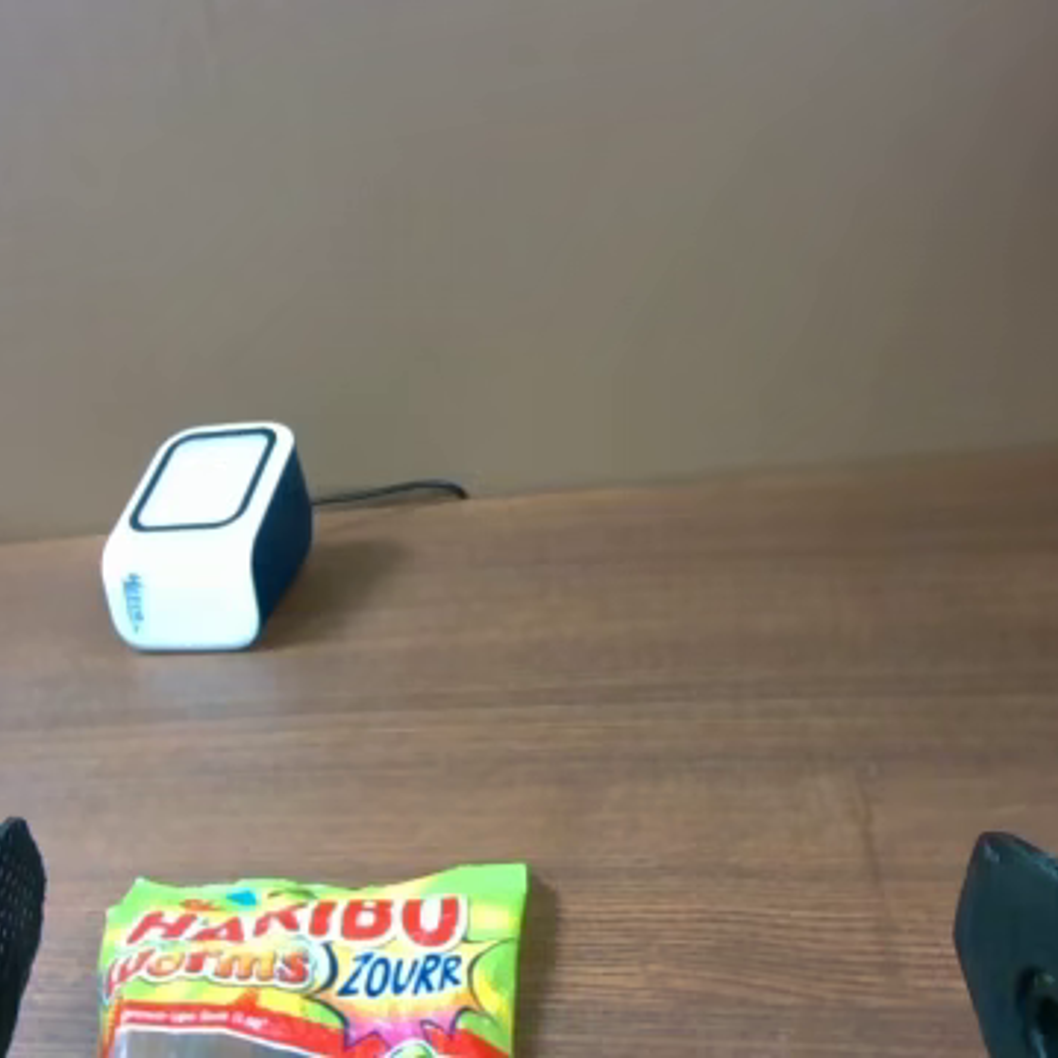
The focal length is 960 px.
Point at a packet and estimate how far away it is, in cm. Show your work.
Location: (268, 965)
Edge pixels: (101, 961), (515, 961)
Apparent size = 515 - 101 = 414 px
Physical size ≈ 12.6 cm
Distance = focal length * physical size / apparent size = 960 * 12.6 / 414 = 29.2 cm
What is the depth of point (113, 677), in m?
0.51
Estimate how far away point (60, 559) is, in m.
0.66
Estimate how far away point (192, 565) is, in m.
0.49
